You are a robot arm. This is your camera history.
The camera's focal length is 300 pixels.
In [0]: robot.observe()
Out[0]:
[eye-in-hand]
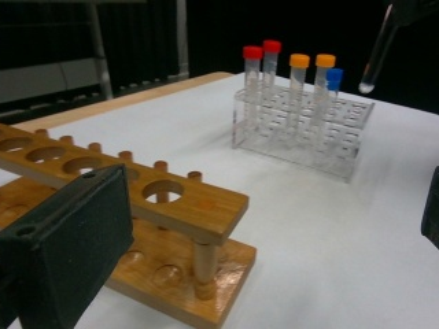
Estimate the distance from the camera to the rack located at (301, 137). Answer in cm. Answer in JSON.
{"estimate_cm": 33.6}

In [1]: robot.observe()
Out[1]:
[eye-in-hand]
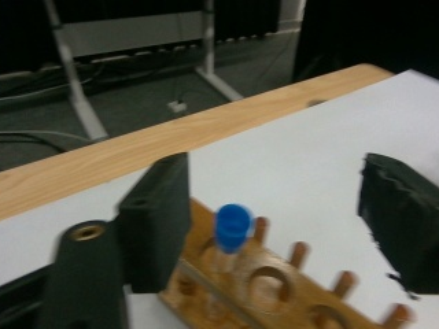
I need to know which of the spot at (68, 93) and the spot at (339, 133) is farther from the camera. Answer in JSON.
{"estimate": "spot at (68, 93)"}

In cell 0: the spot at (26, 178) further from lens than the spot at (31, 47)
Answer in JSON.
{"estimate": false}

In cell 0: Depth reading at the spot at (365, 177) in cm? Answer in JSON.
{"estimate_cm": 33.6}

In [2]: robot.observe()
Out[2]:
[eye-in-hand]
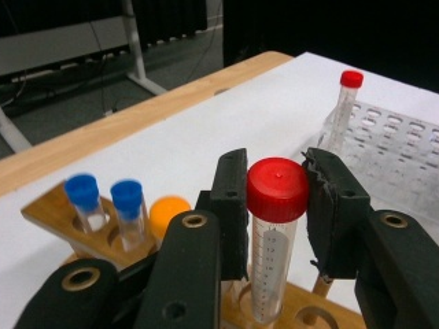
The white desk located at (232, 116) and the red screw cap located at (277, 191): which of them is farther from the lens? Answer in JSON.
{"estimate": "white desk"}

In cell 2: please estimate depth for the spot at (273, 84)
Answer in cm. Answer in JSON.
{"estimate_cm": 54.1}

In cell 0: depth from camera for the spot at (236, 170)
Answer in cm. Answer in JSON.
{"estimate_cm": 34.7}

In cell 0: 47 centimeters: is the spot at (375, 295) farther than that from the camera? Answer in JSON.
{"estimate": false}

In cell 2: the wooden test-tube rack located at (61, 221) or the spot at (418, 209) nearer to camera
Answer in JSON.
{"estimate": "wooden test-tube rack located at (61, 221)"}

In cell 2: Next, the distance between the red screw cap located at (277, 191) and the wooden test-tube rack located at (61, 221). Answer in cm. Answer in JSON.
{"estimate_cm": 16.4}

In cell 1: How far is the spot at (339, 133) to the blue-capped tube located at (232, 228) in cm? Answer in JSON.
{"estimate_cm": 31.9}

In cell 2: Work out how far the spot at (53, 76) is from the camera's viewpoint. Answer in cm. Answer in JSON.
{"estimate_cm": 200.9}

